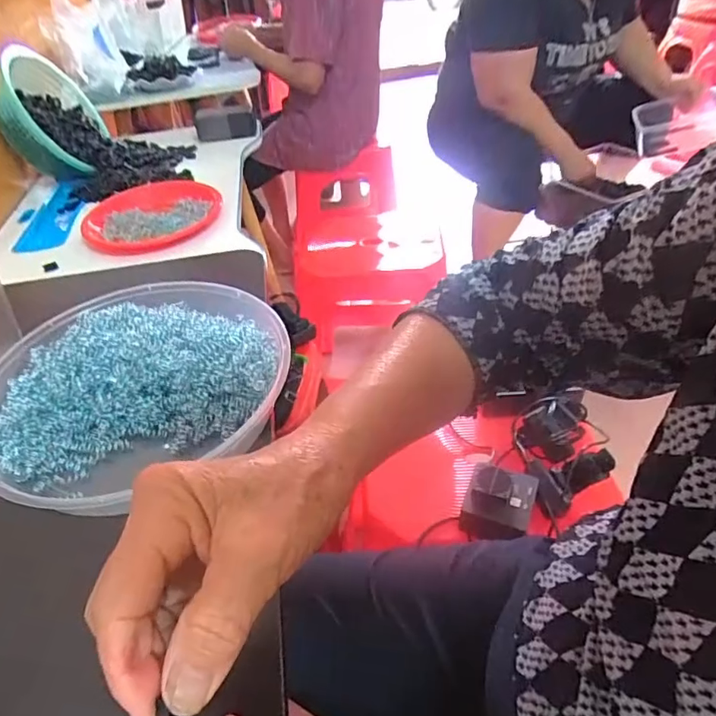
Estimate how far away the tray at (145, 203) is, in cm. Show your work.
Opposite edges: (80, 232), (222, 202)
Real size ≈ 24.7 cm
Size in the image = √((222 − 80)² + (232 − 202)²) = 145 px
Focal length ≈ 510 px
Depth = focal length × real size / size in the image = 510 × 24.7 / 145 = 86.9 cm
